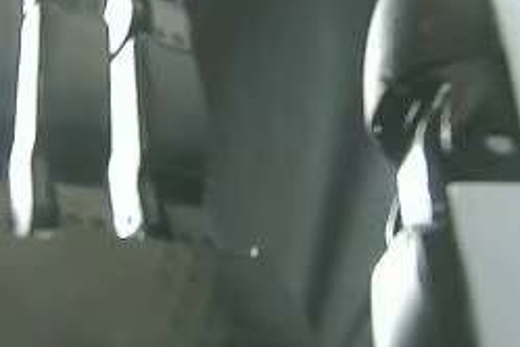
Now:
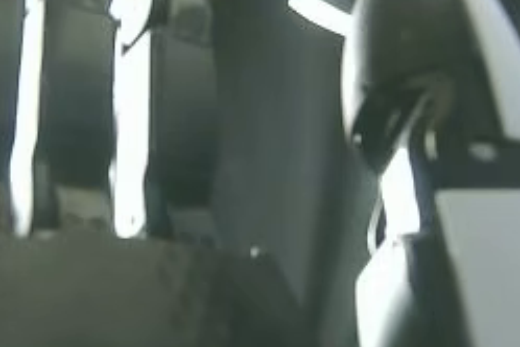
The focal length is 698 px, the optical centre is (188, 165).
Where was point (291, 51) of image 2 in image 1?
[311, 34]
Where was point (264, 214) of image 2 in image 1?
[273, 197]
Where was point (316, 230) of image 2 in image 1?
[325, 216]
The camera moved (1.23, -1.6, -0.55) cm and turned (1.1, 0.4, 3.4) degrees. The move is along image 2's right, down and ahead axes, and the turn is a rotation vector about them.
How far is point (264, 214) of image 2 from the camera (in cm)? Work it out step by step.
Match in image 1: (273, 197)
Lens distortion: small
With the camera's turn undone = (273, 197) rotated by (-1.1, -0.4, -3.4) degrees = (270, 205)
Disparity in y = 205 - 214 = -9 px, too small to triangulate
Depth ≈ 134.4 cm
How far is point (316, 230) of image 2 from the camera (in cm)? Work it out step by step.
Match in image 1: (325, 216)
Lens distortion: small
With the camera's turn undone = (325, 216) rotated by (-1.1, -0.4, -3.4) degrees = (323, 221)
Disparity in y = 221 - 230 = -9 px, too small to triangulate
Depth ≈ 130.8 cm
